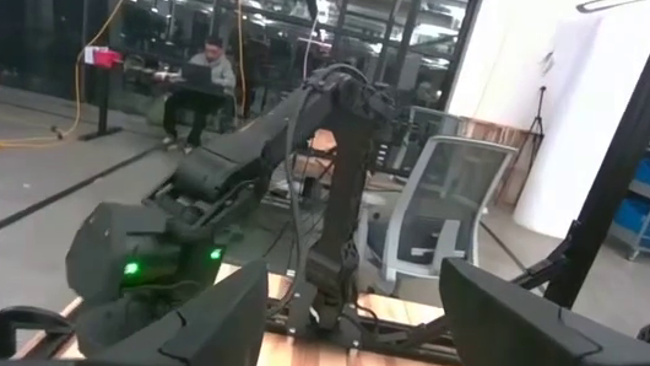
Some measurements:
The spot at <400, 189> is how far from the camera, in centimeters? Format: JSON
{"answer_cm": 196.3}

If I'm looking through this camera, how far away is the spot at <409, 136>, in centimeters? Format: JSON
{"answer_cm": 261.6}

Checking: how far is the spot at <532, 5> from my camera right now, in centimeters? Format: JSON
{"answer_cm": 430.9}

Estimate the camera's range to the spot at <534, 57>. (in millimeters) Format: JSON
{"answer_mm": 4411}

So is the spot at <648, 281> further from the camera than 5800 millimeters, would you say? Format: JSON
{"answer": false}

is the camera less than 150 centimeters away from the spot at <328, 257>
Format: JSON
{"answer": true}

